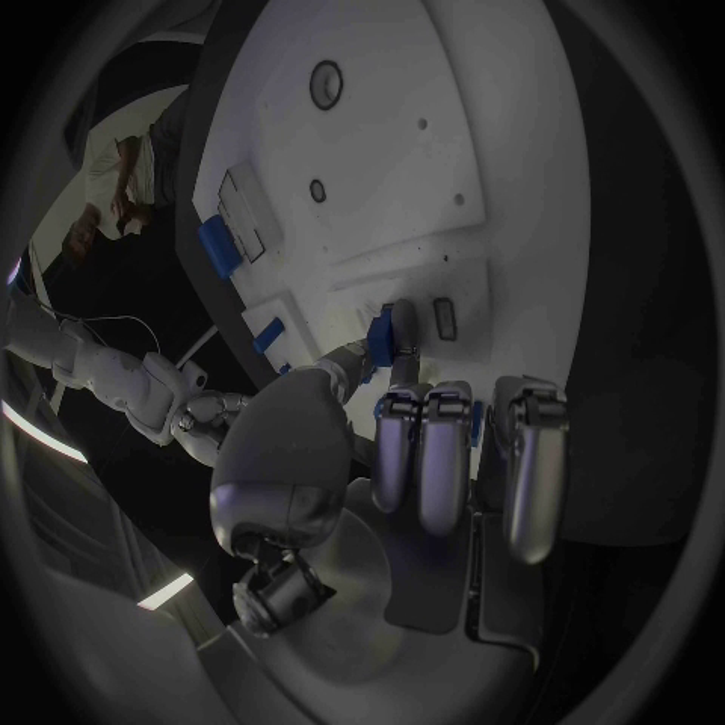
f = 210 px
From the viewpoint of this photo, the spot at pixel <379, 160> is 8.1 centimeters away.
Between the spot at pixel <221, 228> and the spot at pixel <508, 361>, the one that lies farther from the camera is the spot at pixel <221, 228>.
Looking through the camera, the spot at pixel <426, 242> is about 10.2 centimeters away.
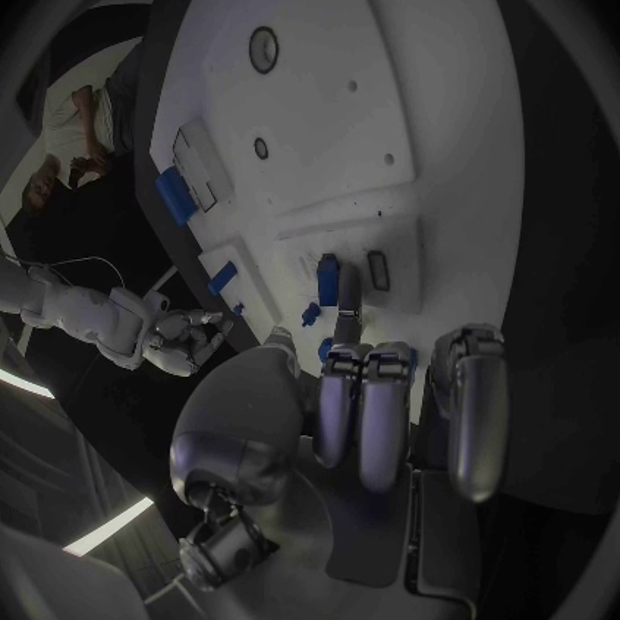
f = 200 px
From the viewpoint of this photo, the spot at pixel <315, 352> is 28.0 centimeters away.
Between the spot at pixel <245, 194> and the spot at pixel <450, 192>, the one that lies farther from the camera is the spot at pixel <245, 194>.
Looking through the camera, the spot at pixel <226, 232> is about 22.7 centimeters away.
